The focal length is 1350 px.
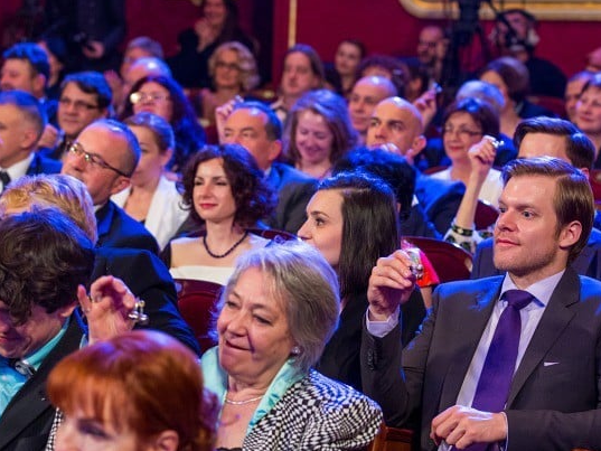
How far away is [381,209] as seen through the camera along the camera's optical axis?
3597mm

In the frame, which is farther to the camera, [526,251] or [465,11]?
[465,11]

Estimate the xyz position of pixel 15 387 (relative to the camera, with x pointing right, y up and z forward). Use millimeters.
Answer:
(-626, -356, 2966)

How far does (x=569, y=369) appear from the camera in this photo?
3042 millimetres

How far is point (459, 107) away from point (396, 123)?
30cm

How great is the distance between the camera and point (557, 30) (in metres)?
10.1

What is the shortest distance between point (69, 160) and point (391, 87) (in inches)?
108

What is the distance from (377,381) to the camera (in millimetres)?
3054

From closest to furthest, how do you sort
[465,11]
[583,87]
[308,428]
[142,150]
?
1. [308,428]
2. [142,150]
3. [583,87]
4. [465,11]

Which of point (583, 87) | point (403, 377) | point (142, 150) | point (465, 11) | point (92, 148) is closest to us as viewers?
point (403, 377)

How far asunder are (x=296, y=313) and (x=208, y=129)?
536 centimetres

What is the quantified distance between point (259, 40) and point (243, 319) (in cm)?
879

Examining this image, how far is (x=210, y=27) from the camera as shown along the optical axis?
32.5ft

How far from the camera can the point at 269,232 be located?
4.77m

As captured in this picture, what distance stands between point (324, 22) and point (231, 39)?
3.12 feet

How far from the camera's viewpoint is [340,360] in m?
3.33

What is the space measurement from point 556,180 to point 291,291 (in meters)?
0.82

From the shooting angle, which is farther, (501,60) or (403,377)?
(501,60)

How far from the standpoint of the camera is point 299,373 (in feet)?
9.06

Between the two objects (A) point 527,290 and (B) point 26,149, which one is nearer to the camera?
(A) point 527,290

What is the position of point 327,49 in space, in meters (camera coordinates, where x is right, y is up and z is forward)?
(0.21, 1.36, 10.51)

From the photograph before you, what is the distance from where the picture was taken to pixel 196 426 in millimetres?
1994

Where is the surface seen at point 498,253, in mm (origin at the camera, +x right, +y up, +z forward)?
(469, -66, 3177)
